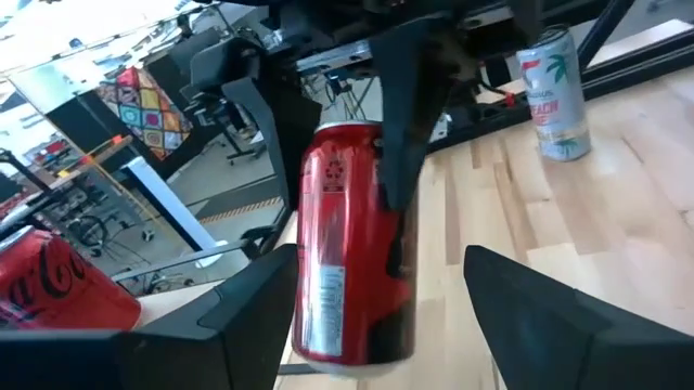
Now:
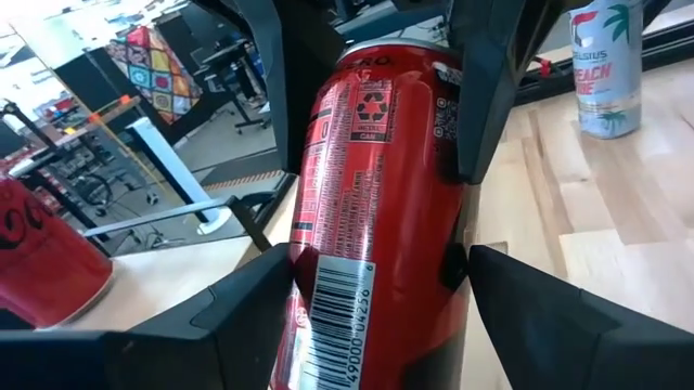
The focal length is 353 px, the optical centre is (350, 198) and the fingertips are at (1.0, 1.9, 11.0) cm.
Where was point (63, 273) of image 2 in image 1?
[102, 314]
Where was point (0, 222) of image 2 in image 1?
[53, 275]
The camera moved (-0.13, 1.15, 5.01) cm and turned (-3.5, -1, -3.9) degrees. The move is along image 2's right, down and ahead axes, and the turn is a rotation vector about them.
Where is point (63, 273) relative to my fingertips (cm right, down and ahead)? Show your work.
Match in image 1: (102, 314)
Lens distortion: small
With the camera's turn undone = (102, 314) rotated by (3.5, 1, 3.9) degrees = (109, 273)
Disparity in x = 109 - 63 = 46 px
Pixels from centre = 109 - 350 = -241 px
Depth = (focal length · move right - pixels from centre · move ahead) / disparity = (353 · (-0.13) - (-241) · 5.01) / 46 = (-45.89 - (-1207.41)) / 46 = 1161.52 / 46 = 25.3 cm
Right of the camera ≈ -20.9 cm
Down from the camera ≈ 5.5 cm
From the fingertips = (right, down, depth) - fingertips = (-20.9, 5.5, 25.3) - (1.0, 1.9, 11.0) = (-21.9, 3.6, 14.3) cm
Between the fingers? no
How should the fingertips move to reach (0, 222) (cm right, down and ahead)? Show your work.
Match in image 1: (53, 275)
Lens distortion: small
With the camera's turn undone = (53, 275) rotated by (3.5, 1, 3.9) degrees = (62, 232)
Disparity in x = 62 - 0 = 62 px
Pixels from centre = 62 - 350 = -288 px
Depth = (focal length · move right - pixels from centre · move ahead) / disparity = (353 · (-0.13) - (-288) · 5.01) / 62 = (-45.89 - (-1442.88)) / 62 = 1396.99 / 62 = 22.5 cm
Right of the camera ≈ -22.6 cm
Down from the camera ≈ 1.6 cm
From the fingertips = (right, down, depth) - fingertips = (-22.6, 1.6, 22.5) - (1.0, 1.9, 11.0) = (-23.6, -0.3, 11.5) cm
Between the fingers? no
